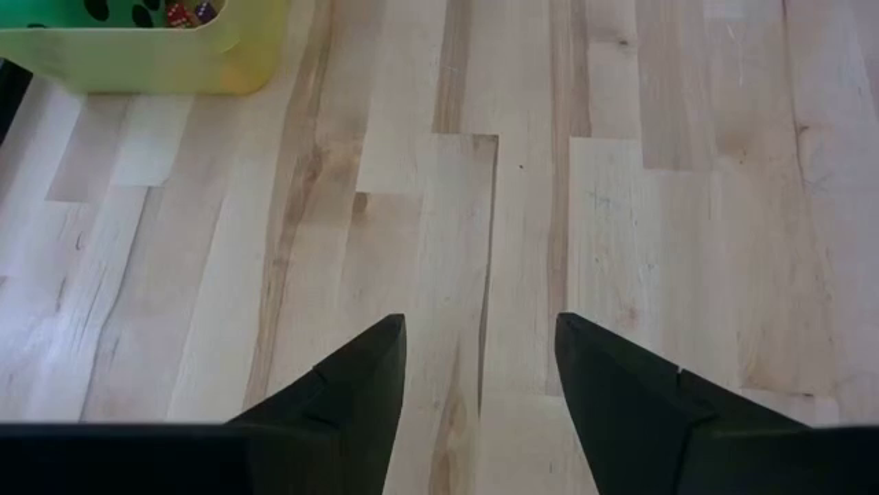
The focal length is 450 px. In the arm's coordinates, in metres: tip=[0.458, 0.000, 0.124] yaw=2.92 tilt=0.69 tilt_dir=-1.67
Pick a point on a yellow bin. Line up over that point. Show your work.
Yellow bin: pixel (166, 62)
Going straight down, the gripper lands at: (489, 370)
Error right in the picture ≈ -0.200 m
Error up in the picture ≈ 0.193 m
Picture right, in the arm's axes = (cos(yaw), sin(yaw)) = (cos(2.92), sin(2.92)) = (-0.976, 0.220)
Picture up, in the arm's axes = (-sin(yaw), cos(yaw)) = (-0.220, -0.976)
Move = error right × picture right + error up × picture up = -0.200 × (-0.976, 0.220) + 0.193 × (-0.220, -0.976) = (0.153, -0.232) m
Goal = tip + move = (0.458, 0.000) + (0.153, -0.232) = (0.611, -0.232) m
Distance to move = √(0.153² + (-0.232)²) = 0.278 m
Lined up before the move (within 0.02 m)? 0.278 ≥ 0.02, so no
